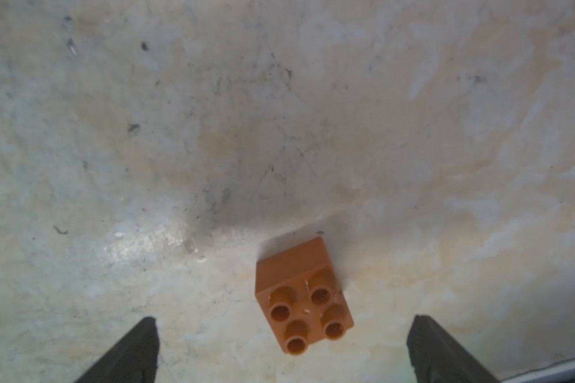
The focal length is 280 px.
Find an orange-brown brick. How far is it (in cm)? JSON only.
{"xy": [298, 291], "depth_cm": 11.0}
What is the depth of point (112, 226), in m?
0.12
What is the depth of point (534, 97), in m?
0.11
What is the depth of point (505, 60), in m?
0.11
